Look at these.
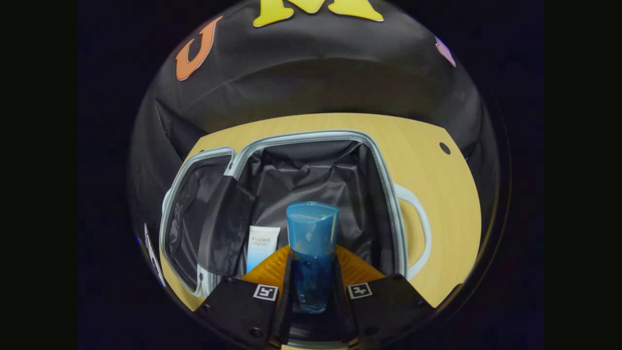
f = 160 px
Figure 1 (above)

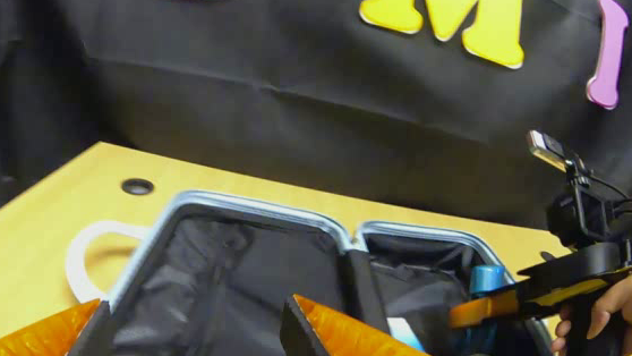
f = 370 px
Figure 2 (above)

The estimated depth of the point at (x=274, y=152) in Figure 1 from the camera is eleven inches.
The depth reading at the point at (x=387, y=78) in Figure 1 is fourteen inches.
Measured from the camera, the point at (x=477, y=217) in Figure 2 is twenty-nine inches away.
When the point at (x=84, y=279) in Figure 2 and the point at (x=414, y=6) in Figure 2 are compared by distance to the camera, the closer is the point at (x=84, y=279) in Figure 2.
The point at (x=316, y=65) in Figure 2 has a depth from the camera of twenty-two inches.
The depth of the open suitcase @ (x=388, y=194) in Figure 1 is seven inches.
